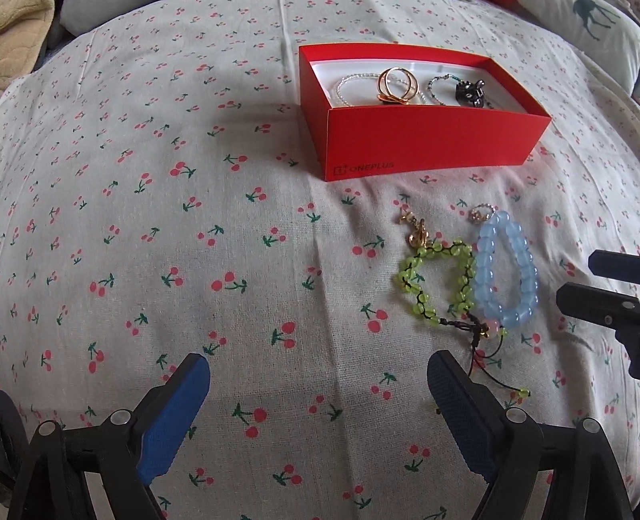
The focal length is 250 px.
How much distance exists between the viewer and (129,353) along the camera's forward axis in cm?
13.0

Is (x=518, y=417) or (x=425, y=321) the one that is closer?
(x=518, y=417)

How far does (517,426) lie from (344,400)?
80 mm

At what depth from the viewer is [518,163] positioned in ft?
0.645

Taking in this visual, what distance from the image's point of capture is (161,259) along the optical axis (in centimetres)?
15.0

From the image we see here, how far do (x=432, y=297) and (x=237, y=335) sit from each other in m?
0.104

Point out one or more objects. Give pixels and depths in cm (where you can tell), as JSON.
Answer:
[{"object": "green bead bracelet", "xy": [437, 277]}, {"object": "red open box", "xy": [423, 136], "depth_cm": 16.0}, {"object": "blue bead bracelet", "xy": [506, 277]}]

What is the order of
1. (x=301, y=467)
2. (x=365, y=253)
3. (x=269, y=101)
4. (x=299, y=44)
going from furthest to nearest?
(x=299, y=44) → (x=269, y=101) → (x=365, y=253) → (x=301, y=467)

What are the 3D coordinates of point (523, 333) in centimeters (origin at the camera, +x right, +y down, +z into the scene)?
(12.0, 3.8, 13.9)

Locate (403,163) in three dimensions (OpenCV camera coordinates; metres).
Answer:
(0.055, -0.071, 0.181)

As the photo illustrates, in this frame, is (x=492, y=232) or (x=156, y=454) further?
(x=492, y=232)

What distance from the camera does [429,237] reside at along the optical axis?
0.168 m

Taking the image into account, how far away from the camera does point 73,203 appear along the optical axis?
165 mm

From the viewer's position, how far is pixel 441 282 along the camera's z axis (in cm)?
15.5

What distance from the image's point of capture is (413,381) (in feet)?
0.423

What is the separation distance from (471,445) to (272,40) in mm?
386

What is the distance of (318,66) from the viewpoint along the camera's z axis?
0.591 ft

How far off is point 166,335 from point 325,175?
13.3 cm
